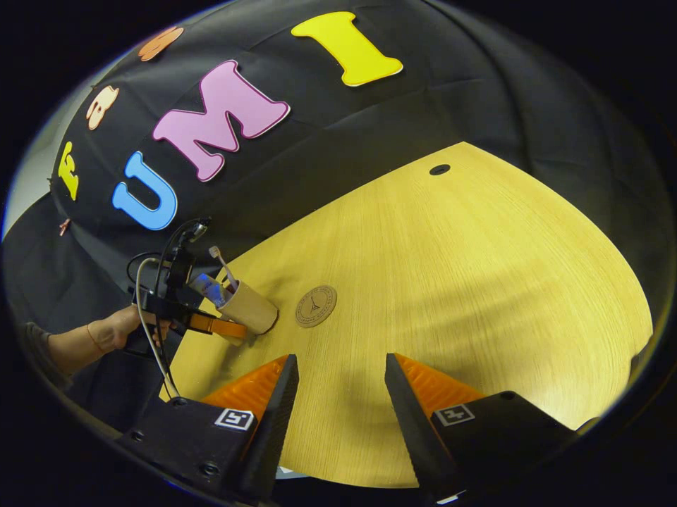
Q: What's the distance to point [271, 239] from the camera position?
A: 0.778 meters.
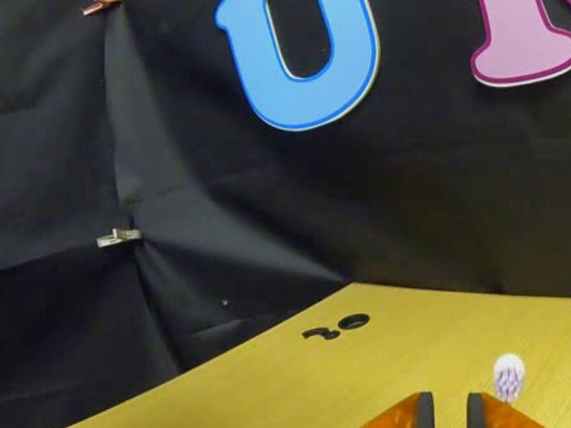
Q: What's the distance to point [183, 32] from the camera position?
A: 0.740 meters.
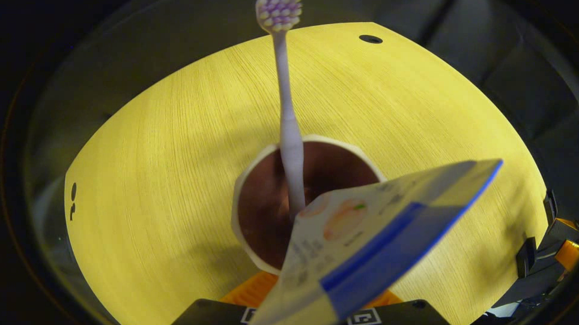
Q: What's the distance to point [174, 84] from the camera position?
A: 0.324 meters.
